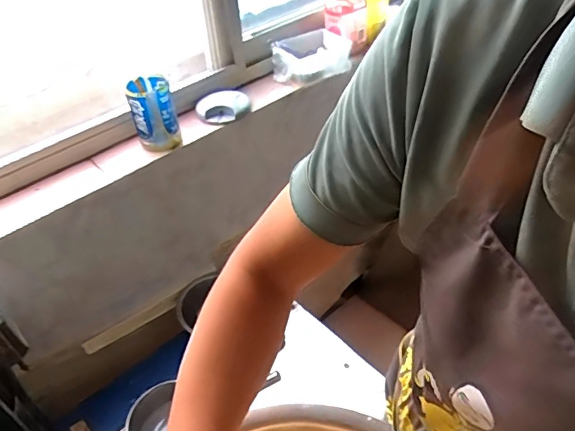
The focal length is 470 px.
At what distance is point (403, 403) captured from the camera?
473 millimetres

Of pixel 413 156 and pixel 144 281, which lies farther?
pixel 144 281

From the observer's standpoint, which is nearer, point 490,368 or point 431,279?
point 490,368

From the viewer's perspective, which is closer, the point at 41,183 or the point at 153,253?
the point at 41,183

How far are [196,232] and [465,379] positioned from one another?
813 mm

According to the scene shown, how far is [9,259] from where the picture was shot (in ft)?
2.651

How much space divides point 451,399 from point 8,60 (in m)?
0.833

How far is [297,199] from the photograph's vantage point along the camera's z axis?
1.279 feet

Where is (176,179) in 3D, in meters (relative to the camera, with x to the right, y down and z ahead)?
(-0.229, -0.074, 0.968)

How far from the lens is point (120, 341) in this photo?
1054 millimetres

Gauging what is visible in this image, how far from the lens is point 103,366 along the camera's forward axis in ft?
3.424

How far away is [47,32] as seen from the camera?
0.771 metres

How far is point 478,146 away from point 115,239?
817 mm

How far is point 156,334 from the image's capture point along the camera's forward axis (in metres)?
1.131

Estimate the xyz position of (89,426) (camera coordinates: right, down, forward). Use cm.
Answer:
(-40.9, 43.6, 94.5)

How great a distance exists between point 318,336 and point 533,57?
2.869 ft

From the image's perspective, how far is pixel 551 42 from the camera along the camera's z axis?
231mm

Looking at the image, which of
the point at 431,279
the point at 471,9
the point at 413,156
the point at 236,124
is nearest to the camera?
the point at 471,9

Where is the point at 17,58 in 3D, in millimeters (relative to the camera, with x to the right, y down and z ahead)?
(-460, -267, 792)

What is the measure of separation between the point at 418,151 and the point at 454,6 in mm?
83

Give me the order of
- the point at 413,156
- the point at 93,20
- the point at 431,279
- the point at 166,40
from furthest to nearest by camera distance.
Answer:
the point at 166,40 > the point at 93,20 > the point at 431,279 > the point at 413,156

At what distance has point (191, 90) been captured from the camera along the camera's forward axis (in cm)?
101.9

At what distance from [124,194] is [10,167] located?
0.664 feet
